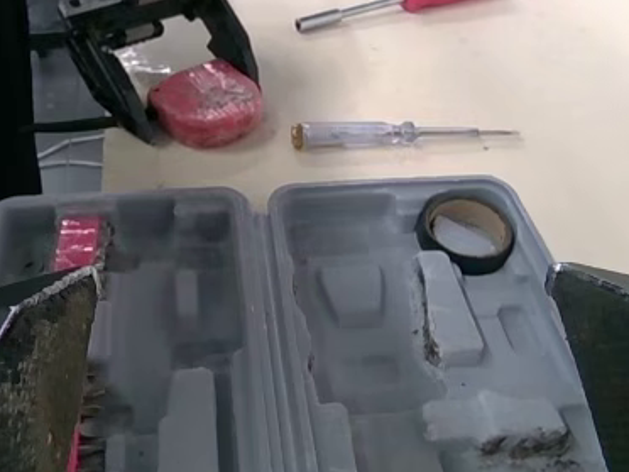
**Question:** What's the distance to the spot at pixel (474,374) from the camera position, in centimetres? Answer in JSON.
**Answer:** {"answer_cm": 25.8}

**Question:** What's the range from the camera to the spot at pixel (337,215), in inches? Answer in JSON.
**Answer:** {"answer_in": 12.3}

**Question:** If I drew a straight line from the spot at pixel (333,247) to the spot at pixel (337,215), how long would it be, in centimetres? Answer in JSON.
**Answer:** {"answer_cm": 1.9}

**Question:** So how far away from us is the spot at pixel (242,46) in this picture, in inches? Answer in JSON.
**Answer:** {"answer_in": 15.5}

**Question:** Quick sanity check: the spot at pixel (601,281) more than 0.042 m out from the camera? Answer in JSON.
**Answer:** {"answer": true}

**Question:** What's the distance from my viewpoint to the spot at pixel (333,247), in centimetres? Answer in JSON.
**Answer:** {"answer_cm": 30.1}

